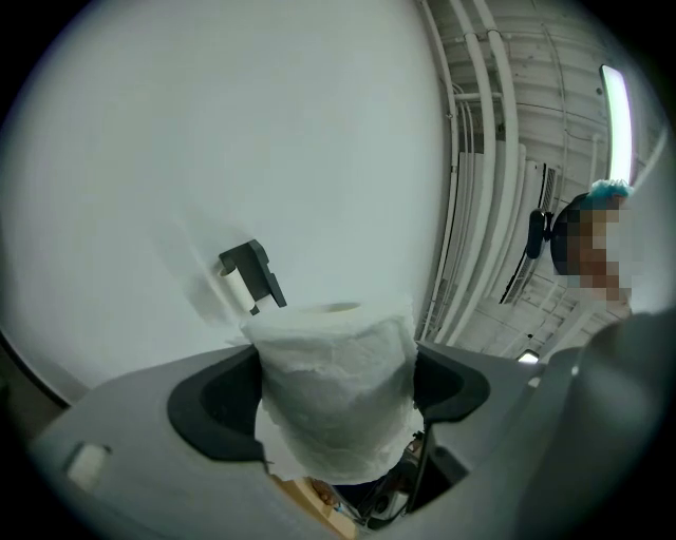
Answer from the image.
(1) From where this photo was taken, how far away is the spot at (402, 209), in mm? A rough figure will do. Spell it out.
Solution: eight hundred twenty-four millimetres
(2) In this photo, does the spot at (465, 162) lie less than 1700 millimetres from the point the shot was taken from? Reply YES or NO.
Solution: YES
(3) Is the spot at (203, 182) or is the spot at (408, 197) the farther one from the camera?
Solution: the spot at (408, 197)
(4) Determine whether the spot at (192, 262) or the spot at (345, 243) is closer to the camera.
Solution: the spot at (192, 262)
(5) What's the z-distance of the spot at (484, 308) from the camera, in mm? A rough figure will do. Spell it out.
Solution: one thousand five hundred sixty-two millimetres
